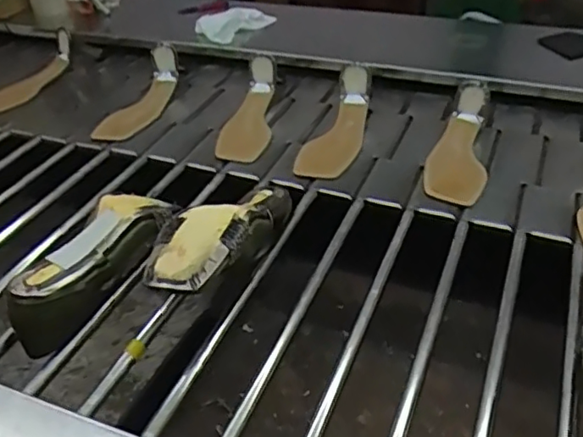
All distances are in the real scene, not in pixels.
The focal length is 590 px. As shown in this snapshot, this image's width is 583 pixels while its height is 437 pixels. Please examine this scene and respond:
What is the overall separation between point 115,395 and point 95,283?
219mm

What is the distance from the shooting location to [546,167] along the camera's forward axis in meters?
0.764

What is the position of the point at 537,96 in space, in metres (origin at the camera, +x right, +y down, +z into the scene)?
(0.369, -0.184, 0.889)

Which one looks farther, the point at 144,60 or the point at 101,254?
the point at 144,60

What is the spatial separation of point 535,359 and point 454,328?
146mm

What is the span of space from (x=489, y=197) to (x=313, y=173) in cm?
22.0

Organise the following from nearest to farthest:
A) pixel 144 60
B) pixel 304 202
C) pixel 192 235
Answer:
1. pixel 192 235
2. pixel 304 202
3. pixel 144 60

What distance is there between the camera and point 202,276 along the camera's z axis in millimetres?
547

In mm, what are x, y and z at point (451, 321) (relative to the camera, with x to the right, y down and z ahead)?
(217, 140, 804)

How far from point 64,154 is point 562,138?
0.694 metres

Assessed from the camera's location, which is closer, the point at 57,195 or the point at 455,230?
the point at 455,230

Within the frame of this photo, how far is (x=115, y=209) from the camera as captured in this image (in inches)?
24.65

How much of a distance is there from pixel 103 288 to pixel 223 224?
0.470 ft

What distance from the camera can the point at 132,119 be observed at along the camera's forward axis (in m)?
0.899

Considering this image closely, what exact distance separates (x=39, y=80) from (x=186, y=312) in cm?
48.5

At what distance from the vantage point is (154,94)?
3.220 ft

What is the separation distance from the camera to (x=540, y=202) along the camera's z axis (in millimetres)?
711

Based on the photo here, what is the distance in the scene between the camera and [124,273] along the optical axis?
2.049ft

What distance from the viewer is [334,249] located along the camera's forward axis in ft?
2.202

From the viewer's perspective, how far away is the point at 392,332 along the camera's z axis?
2.660ft

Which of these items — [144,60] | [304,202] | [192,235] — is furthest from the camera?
[144,60]

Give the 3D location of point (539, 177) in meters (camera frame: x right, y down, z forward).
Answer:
(0.314, -0.052, 0.750)

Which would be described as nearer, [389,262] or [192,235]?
[192,235]
